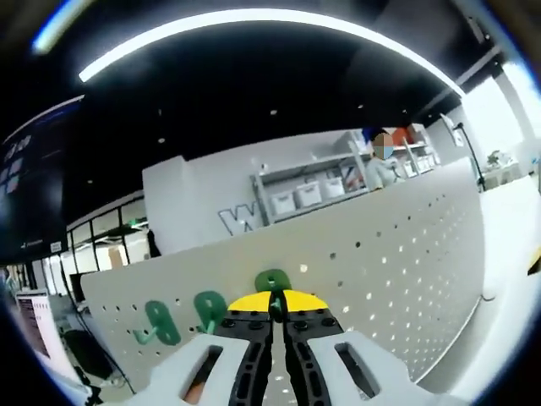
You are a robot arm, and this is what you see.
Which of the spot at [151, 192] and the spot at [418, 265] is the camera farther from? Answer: spot at [151, 192]
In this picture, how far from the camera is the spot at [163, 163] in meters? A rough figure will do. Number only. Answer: 2.5
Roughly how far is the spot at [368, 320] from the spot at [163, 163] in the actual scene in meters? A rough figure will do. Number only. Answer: 3.1
